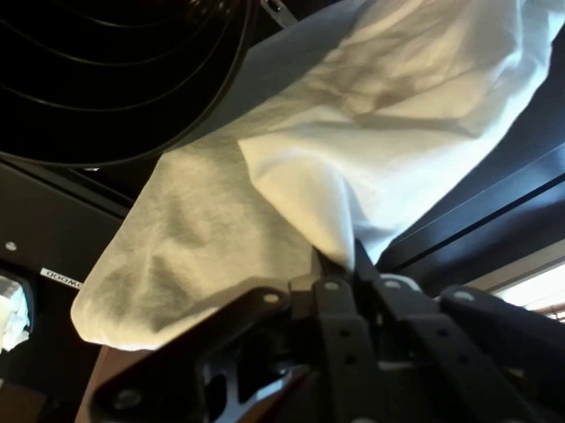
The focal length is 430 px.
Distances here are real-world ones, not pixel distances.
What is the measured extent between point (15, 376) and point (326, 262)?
4.404ft

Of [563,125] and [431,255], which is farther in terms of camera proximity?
[431,255]

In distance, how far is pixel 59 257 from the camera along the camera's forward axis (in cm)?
78.2

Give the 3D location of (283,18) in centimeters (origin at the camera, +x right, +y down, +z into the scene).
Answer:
(0.1, -21.7, 48.7)

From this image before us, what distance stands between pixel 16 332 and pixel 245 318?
0.985m

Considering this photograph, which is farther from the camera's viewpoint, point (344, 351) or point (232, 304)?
point (232, 304)

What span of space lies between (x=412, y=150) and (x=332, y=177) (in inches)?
1.29

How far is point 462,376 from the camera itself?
84mm

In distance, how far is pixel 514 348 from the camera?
0.110 meters

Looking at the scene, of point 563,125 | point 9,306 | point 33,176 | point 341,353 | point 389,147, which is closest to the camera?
point 341,353

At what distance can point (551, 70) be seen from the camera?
19.98 inches

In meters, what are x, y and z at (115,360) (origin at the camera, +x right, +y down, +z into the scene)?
(-0.313, 0.279, 0.792)

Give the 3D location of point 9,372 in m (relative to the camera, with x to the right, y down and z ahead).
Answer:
(-0.752, 0.443, 1.150)

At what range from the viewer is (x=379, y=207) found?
0.558ft

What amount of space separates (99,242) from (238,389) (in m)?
0.708

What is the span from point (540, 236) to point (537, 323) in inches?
52.82

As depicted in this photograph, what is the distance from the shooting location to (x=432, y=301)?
12.5 centimetres

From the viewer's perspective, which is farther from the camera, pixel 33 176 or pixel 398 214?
pixel 33 176

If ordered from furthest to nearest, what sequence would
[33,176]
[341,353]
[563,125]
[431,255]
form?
[431,255] > [33,176] > [563,125] > [341,353]

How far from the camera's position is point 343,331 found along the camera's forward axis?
0.323 ft

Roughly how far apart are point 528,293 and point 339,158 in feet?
4.287

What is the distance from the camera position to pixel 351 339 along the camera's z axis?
0.316 feet

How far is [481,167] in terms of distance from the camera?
611 millimetres
